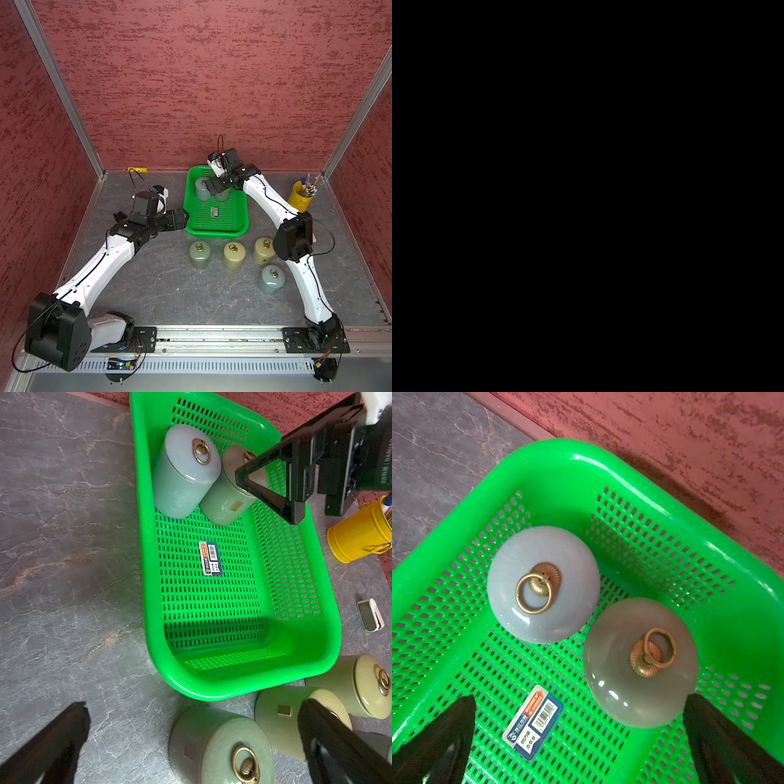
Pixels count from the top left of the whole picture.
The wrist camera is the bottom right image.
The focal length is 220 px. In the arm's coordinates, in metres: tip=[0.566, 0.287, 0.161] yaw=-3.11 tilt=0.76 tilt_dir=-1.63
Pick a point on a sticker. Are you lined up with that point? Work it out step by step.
Sticker: pixel (535, 722)
Spot straight below the gripper: (566, 679)
Gap right in the picture ≈ -0.030 m
Gap up in the picture ≈ -0.037 m
Picture right, in the arm's axes = (cos(yaw), sin(yaw)) = (cos(-3.11), sin(-3.11)) = (-1.000, -0.032)
Picture up, in the arm's axes = (-sin(yaw), cos(yaw)) = (0.032, -1.000)
Move = gap right * picture right + gap up * picture up = -0.030 * (-1.000, -0.032) + (-0.037) * (0.032, -1.000) = (0.029, 0.038) m
Target = tip + move = (0.566, 0.287) + (0.029, 0.038) = (0.595, 0.325) m
Length of the move = sqrt(0.029^2 + 0.038^2) = 0.048 m
Lined up (within 0.02 m)? 0.048 >= 0.02, so no
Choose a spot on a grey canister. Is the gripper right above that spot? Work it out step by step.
Grey canister: pixel (543, 583)
Spot straight below the gripper: (566, 679)
Gap right in the picture ≈ -0.020 m
Gap up in the picture ≈ 0.063 m
Picture right, in the arm's axes = (cos(yaw), sin(yaw)) = (cos(-3.11), sin(-3.11)) = (-1.000, -0.032)
Picture up, in the arm's axes = (-sin(yaw), cos(yaw)) = (0.032, -1.000)
Move = gap right * picture right + gap up * picture up = -0.020 * (-1.000, -0.032) + 0.063 * (0.032, -1.000) = (0.022, -0.062) m
Target = tip + move = (0.566, 0.287) + (0.022, -0.062) = (0.588, 0.225) m
Length of the move = sqrt(0.022^2 + (-0.062)^2) = 0.066 m
Lined up (within 0.02 m)? 0.066 >= 0.02, so no
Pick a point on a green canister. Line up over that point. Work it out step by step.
Green canister: pixel (640, 661)
Spot straight below the gripper: (566, 679)
Gap right in the picture ≈ 0.043 m
Gap up in the picture ≈ 0.018 m
Picture right, in the arm's axes = (cos(yaw), sin(yaw)) = (cos(-3.11), sin(-3.11)) = (-1.000, -0.032)
Picture up, in the arm's axes = (-sin(yaw), cos(yaw)) = (0.032, -1.000)
Move = gap right * picture right + gap up * picture up = 0.043 * (-1.000, -0.032) + 0.018 * (0.032, -1.000) = (-0.042, -0.019) m
Target = tip + move = (0.566, 0.287) + (-0.042, -0.019) = (0.524, 0.268) m
Length of the move = sqrt((-0.042)^2 + (-0.019)^2) = 0.046 m
Lined up before moving (within 0.02 m)? 0.046 >= 0.02, so no
